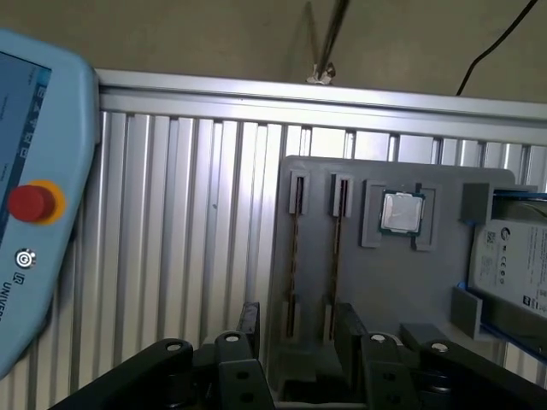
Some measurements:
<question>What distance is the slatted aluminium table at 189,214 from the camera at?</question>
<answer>around 30.5 cm</answer>
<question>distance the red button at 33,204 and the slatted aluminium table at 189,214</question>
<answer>around 11.8 cm</answer>
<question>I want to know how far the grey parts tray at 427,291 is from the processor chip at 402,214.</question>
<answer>around 7.6 cm</answer>
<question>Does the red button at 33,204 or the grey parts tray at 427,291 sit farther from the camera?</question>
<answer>the grey parts tray</answer>
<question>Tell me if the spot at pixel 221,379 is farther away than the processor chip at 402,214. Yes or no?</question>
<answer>no</answer>
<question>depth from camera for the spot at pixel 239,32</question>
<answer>around 105.9 cm</answer>
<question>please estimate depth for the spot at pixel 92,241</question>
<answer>around 30.6 cm</answer>
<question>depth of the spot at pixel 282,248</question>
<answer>around 30.0 cm</answer>
